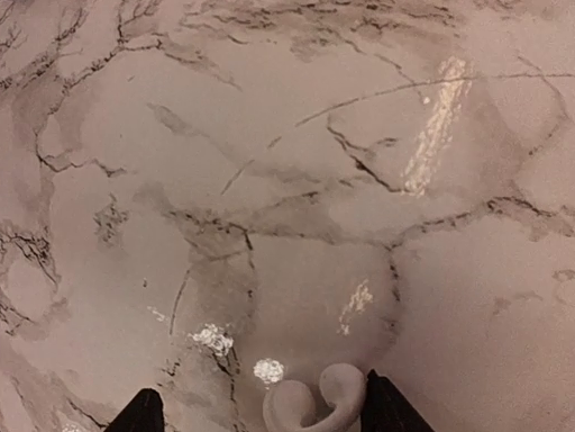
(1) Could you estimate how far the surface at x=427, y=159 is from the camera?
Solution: Around 9.8 cm.
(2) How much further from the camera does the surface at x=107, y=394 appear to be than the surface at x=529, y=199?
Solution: Around 3.5 cm.
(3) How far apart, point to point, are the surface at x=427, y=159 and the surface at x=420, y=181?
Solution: Around 0.6 cm.
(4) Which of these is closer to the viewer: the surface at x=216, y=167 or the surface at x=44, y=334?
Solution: The surface at x=216, y=167.
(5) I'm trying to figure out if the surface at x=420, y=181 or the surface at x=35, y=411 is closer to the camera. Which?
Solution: The surface at x=420, y=181.
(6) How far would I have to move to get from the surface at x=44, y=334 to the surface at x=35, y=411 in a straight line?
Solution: Around 4.3 cm.
